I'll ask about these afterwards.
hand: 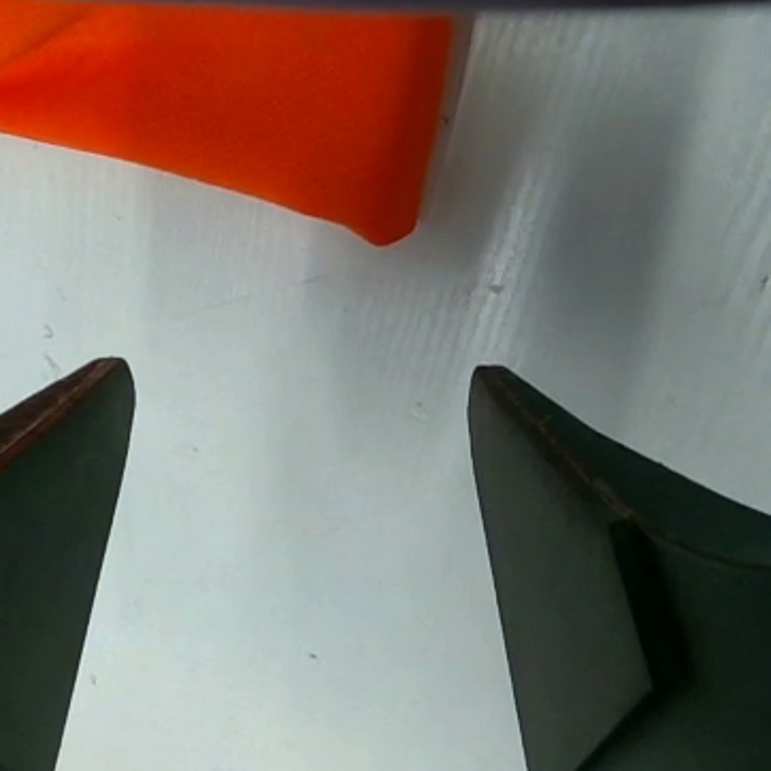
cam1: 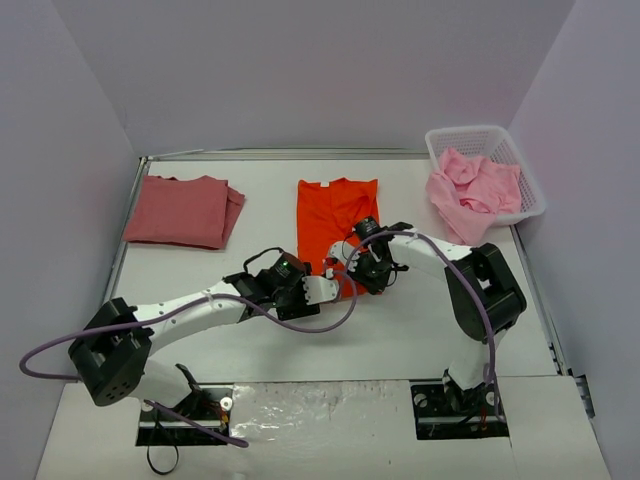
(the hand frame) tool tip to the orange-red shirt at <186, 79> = 7.8 centimetres
